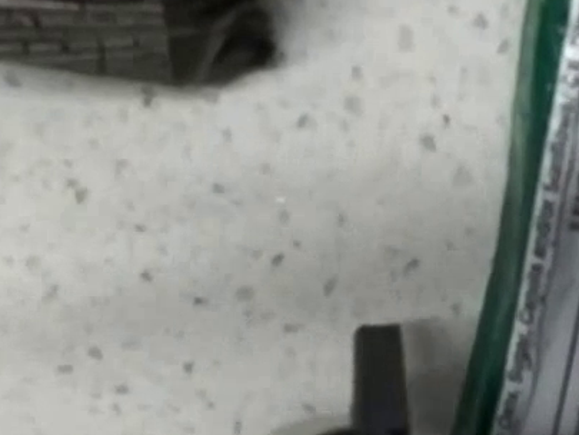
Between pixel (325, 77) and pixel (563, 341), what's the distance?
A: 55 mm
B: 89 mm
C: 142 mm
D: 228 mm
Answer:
A
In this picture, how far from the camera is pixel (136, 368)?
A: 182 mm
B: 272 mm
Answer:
A
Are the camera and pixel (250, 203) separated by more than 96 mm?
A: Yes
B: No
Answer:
A
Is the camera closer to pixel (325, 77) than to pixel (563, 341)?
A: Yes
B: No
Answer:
B
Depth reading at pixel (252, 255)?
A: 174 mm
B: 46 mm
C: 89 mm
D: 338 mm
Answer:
A
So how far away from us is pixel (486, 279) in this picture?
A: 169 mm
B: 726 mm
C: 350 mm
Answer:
A
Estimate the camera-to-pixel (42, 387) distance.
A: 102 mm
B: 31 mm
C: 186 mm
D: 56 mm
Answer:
C
